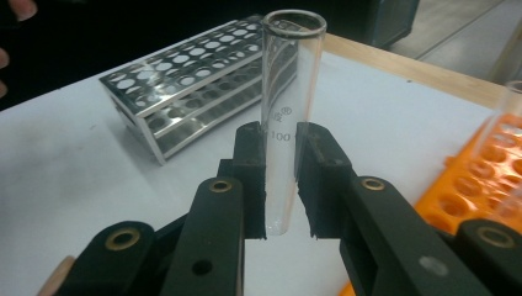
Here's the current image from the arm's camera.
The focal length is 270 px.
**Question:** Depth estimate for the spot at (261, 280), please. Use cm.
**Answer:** Looks like 20.4 cm.

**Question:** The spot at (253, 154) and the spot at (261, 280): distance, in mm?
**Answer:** Somewhere around 156 mm.

